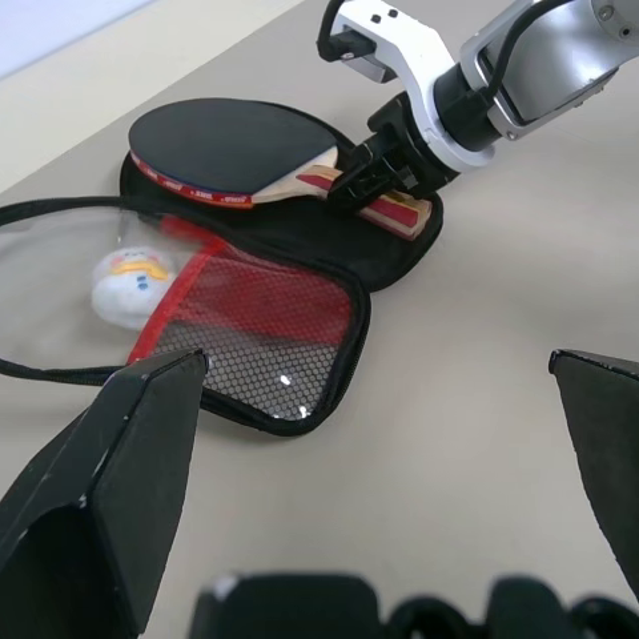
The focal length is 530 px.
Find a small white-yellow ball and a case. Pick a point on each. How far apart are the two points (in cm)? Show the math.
Small white-yellow ball: at (131, 284), depth: about 31.0 cm
Case: at (261, 328), depth: about 29.2 cm
Gap in the image plane: about 8.4 cm
Depth gap = 31.0 - 29.2 = 1.8 cm
Distance = sqrt(gap in the image plane^2 + depth gap^2) = sqrt(8.4^2 + 1.8^2) = 8.6 cm
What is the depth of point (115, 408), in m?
0.070
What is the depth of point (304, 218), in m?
0.361
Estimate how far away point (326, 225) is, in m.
0.356
